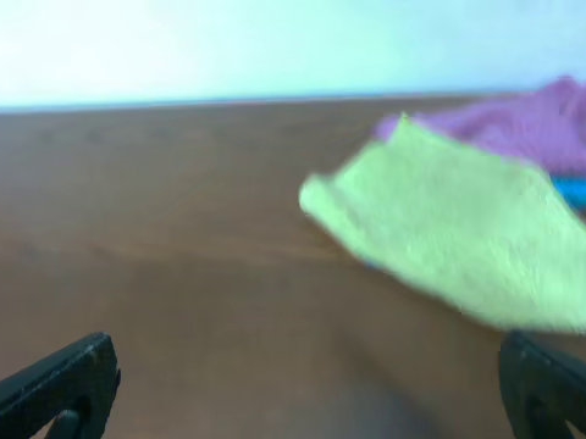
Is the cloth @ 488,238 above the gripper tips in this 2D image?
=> Yes.
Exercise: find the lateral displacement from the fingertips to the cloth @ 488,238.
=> 14.3cm to the right.
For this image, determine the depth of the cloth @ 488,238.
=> It's roughly 30.4cm from the lens.
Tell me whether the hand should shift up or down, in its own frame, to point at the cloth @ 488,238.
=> Shift down.
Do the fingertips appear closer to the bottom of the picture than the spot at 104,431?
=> No.
